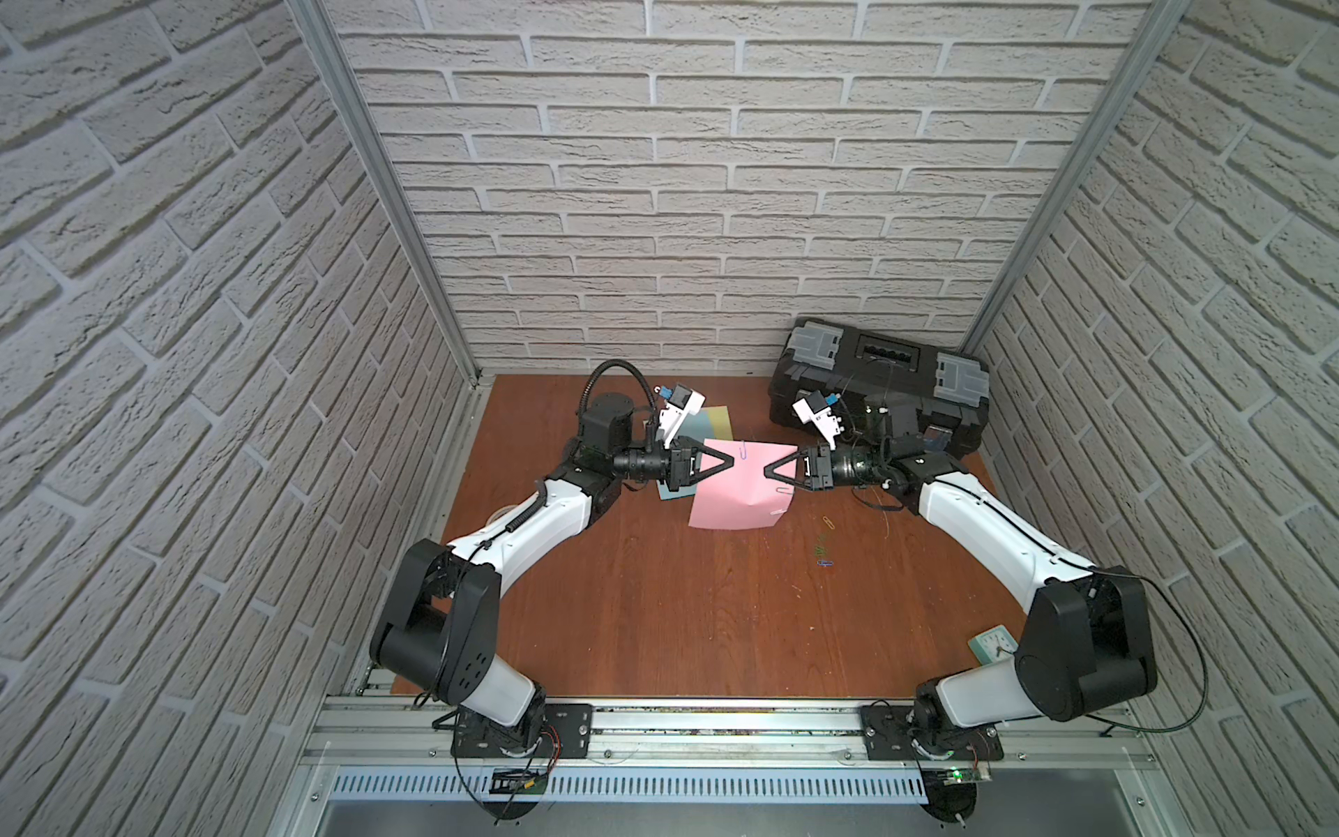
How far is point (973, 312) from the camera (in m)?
1.137
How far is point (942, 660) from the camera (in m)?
0.832
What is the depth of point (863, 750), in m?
0.745
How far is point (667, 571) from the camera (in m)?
0.915
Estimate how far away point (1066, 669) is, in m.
0.429
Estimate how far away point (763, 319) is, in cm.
115.2
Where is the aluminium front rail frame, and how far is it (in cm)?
(811, 734), 76.8 cm
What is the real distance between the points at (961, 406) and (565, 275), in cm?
82.6
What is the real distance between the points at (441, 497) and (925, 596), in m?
0.947
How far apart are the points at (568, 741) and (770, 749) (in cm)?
29.7
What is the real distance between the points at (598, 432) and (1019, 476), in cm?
88.5
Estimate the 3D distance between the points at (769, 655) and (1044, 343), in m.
0.773
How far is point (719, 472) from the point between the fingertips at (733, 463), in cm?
2.5
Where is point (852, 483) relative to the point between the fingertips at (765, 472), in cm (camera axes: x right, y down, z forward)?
11.6, 1.0, -5.4
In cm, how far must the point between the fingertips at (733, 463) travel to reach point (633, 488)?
15.3
